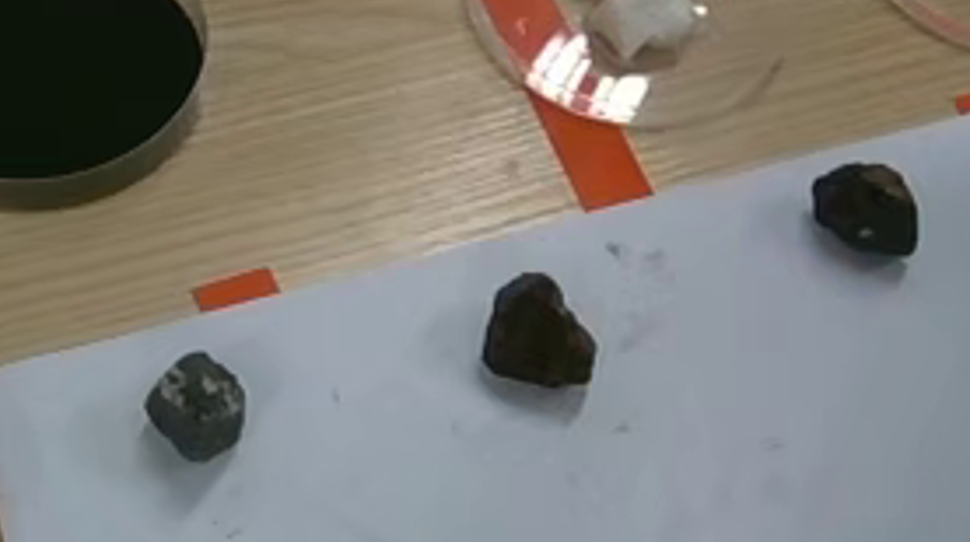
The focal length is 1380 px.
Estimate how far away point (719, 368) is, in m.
0.34
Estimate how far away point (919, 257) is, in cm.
35.9
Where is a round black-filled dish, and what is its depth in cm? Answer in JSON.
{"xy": [33, 57], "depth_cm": 35.2}
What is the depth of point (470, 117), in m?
0.36
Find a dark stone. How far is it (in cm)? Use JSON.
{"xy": [541, 347], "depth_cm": 31.8}
